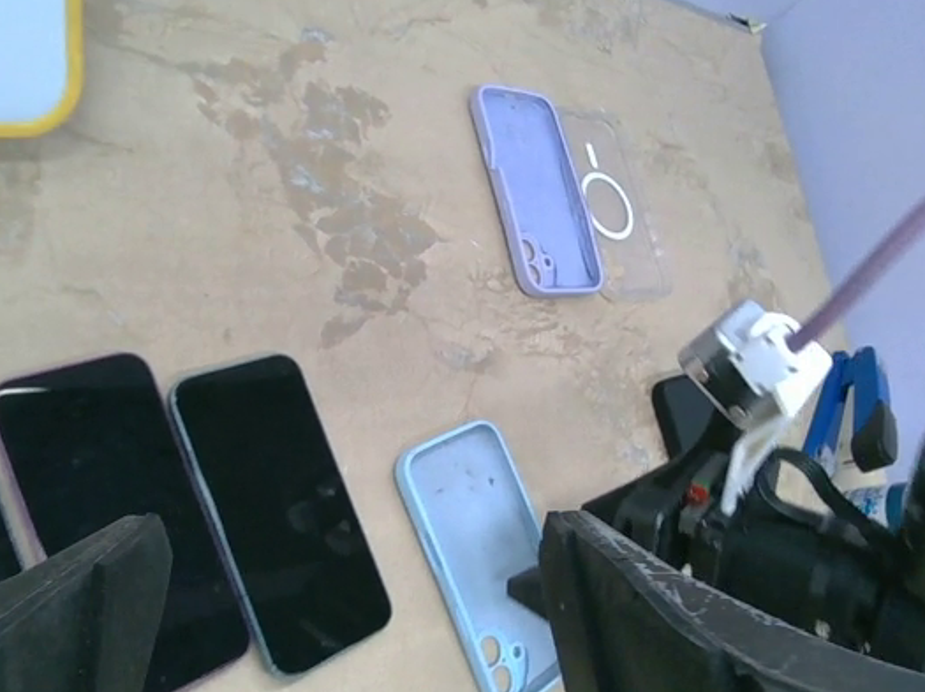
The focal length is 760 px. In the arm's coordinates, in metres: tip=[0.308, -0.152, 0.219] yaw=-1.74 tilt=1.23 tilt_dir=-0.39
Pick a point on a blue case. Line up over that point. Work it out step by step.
Blue case: at (485, 560)
Where the gripper would land: (117, 600)
Error right in the picture ~ 0.196 m
Error up in the picture ~ 0.030 m
Picture right, in the arm's axes = (cos(yaw), sin(yaw)) = (cos(-1.74), sin(-1.74)) = (-0.168, -0.986)
Picture up, in the arm's axes = (-sin(yaw), cos(yaw)) = (0.986, -0.168)
Move = error right * picture right + error up * picture up = 0.196 * (-0.168, -0.986) + 0.030 * (0.986, -0.168) = (-0.003, -0.198) m
Target = tip + move = (0.308, -0.152) + (-0.003, -0.198) = (0.305, -0.350) m
Length of the move = sqrt((-0.003)**2 + (-0.198)**2) = 0.198 m
Lined up before the move (within 0.02 m)? 0.198 >= 0.02, so no
